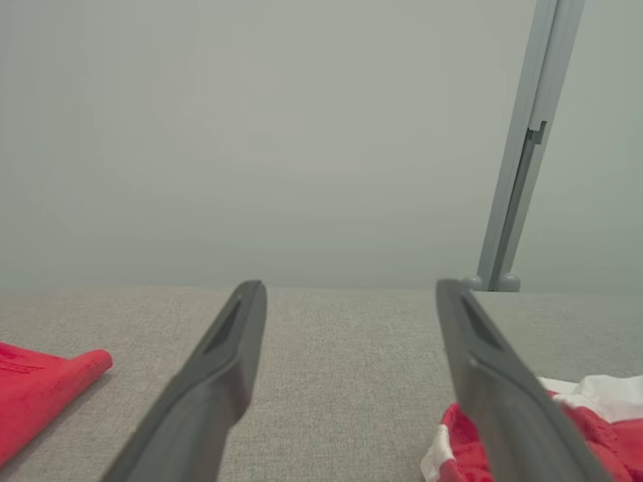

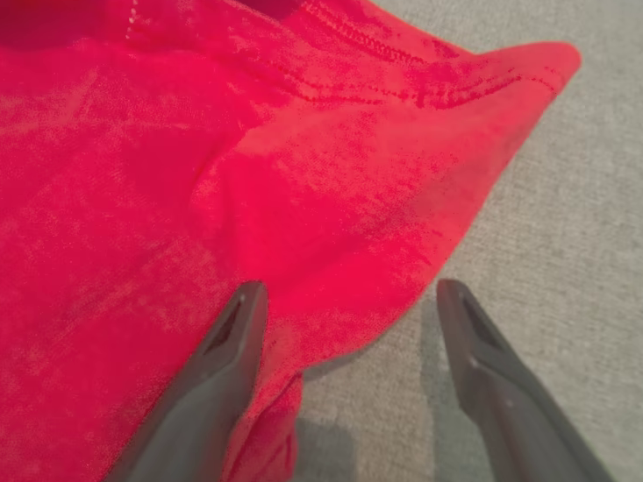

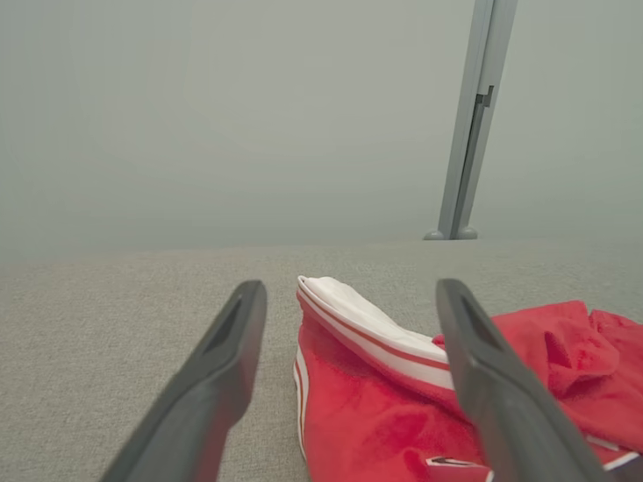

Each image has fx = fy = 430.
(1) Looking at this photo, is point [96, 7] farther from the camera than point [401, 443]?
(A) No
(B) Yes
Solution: B
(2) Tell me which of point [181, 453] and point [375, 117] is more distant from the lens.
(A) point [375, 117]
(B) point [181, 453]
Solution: A
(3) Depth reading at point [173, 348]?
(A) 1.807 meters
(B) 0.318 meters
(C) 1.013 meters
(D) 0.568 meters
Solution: B
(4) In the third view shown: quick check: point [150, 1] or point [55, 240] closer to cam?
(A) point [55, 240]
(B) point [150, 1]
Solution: B
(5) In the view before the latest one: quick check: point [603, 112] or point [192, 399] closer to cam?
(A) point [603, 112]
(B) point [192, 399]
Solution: B
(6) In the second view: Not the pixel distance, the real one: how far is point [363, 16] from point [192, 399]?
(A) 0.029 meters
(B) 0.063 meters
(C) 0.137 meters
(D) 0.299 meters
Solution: C
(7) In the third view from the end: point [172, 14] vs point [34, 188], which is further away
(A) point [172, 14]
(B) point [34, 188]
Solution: B
